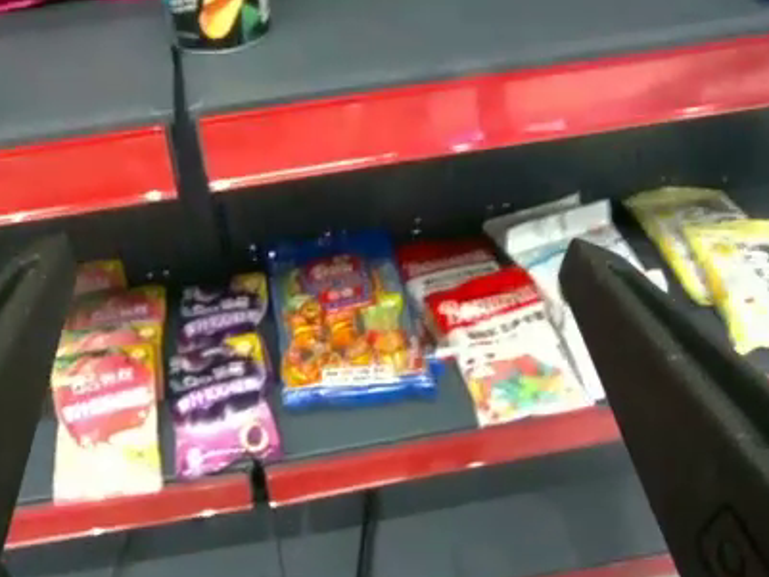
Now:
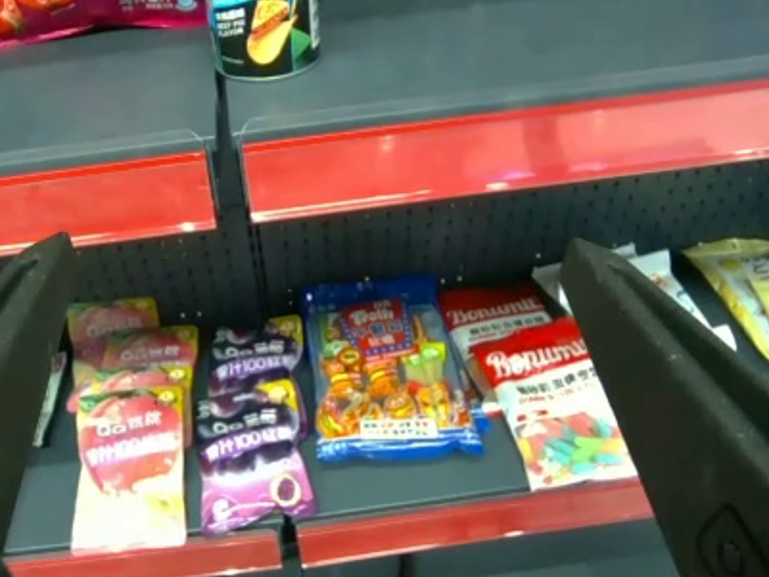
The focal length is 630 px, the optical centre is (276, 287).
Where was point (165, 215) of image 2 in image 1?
[128, 186]
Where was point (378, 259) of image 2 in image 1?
[337, 216]
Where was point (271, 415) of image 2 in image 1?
[238, 367]
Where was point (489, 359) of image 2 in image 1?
[442, 307]
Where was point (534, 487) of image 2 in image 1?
[482, 424]
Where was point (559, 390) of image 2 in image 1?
[505, 334]
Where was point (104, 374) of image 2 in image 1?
[76, 335]
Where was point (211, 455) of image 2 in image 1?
[183, 407]
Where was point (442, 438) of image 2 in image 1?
[398, 382]
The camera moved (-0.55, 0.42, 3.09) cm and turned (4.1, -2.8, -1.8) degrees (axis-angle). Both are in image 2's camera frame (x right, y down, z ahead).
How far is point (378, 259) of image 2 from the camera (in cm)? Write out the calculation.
In image 1: (337, 216)
Lens distortion: small
With the camera's turn undone = (337, 216) rotated by (-4.1, 2.8, 1.8) degrees = (369, 264)
Parallax in x = 369 - 378 = -9 px, too small to triangulate
Estimated depth ≈ 77.2 cm
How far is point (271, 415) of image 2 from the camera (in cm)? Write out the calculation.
In image 1: (238, 367)
Lens distortion: small
With the camera's turn undone = (238, 367) rotated by (-4.1, 2.8, 1.8) degrees = (265, 412)
Parallax in x = 265 - 271 = -6 px, too small to triangulate
Estimated depth ≈ 66.6 cm
